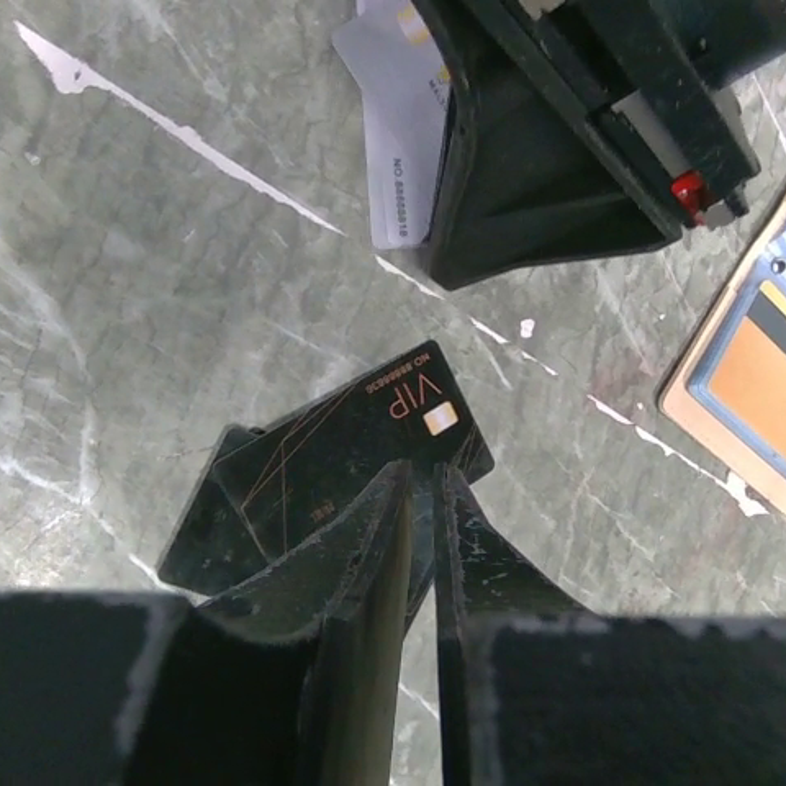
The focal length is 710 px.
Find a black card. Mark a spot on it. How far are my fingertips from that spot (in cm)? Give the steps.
Where the fingertips would meet: at (422, 480), depth ≈ 14.9 cm
Black card: at (282, 478), depth ≈ 23.1 cm
Forward = object depth − fingertip depth = 23.1 − 14.9 = 8.2 cm
Right of the fingertips ≈ -4.9 cm
Down from the fingertips ≈ 0.9 cm
Straight-line distance = √(forward² + right² + down²) = √(8.2² + (-4.9)² + 0.9²) = 9.6 cm
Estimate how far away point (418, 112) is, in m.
0.232
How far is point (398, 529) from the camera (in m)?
0.114
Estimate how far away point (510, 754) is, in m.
0.030
